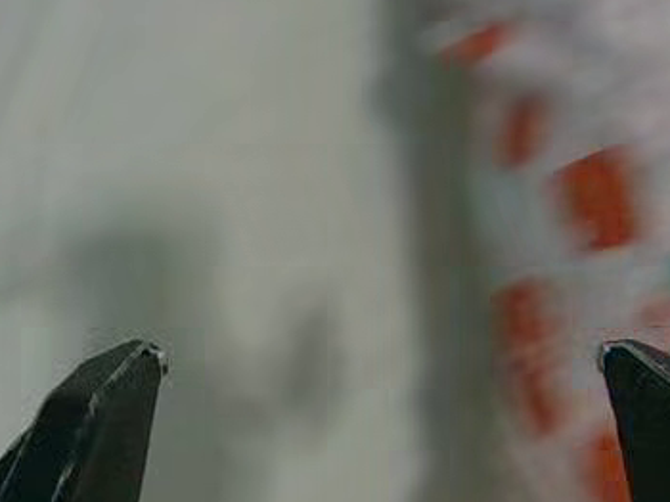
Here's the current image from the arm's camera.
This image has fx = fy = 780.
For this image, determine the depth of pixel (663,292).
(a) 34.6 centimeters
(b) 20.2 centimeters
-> b
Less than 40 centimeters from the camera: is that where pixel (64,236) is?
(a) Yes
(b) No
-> a
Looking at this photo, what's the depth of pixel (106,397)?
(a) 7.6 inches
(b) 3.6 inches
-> b
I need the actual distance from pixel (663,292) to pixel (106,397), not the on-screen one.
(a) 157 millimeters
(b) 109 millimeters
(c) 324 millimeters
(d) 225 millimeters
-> a
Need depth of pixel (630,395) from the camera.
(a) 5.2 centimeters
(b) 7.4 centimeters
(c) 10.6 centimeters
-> c
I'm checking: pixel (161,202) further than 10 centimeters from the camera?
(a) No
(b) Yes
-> b
